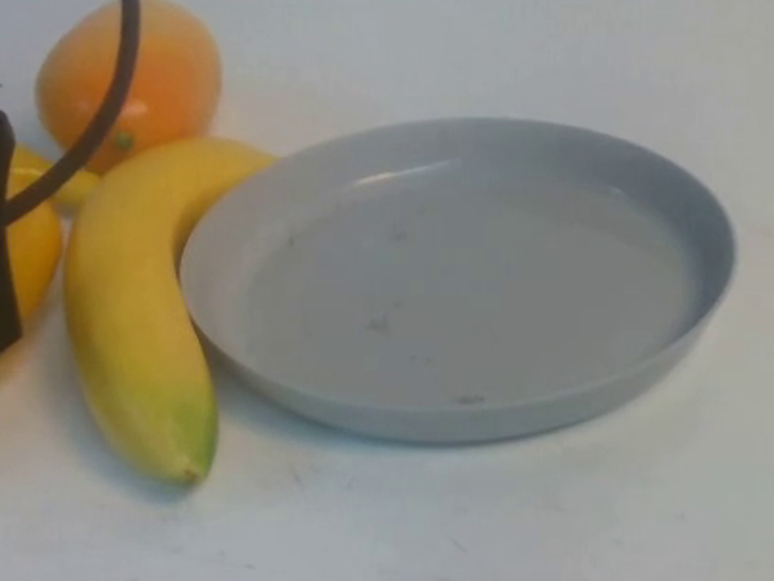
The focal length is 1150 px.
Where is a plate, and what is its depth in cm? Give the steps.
Location: (457, 281)
Endpoints: (182, 281), (729, 281)
Size in the image = 729 − 182 = 547 px
Real size ≈ 16.5 cm
Depth = focal length × real size ÷ size in the image = 1150 × 16.5 ÷ 547 = 34.7 cm
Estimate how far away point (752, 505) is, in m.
0.30
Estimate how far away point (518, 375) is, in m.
0.34
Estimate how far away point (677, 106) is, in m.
0.48
